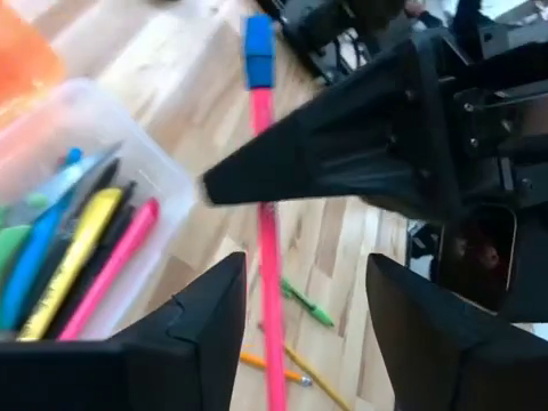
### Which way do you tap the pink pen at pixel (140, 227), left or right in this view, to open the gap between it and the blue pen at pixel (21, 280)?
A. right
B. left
A

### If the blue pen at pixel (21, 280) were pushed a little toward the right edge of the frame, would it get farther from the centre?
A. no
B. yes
A

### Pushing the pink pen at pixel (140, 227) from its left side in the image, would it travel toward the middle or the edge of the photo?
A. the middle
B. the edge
A

